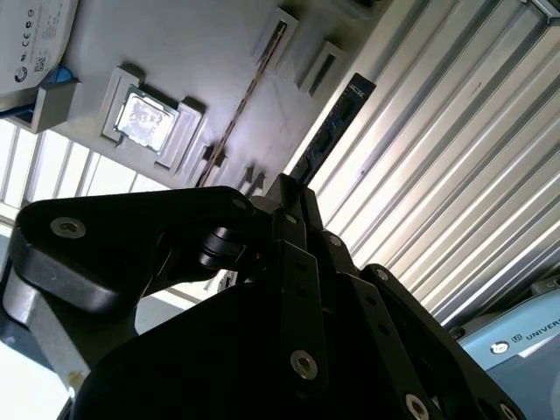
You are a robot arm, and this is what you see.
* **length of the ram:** 5.0 centimeters
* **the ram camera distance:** 14.0 centimeters
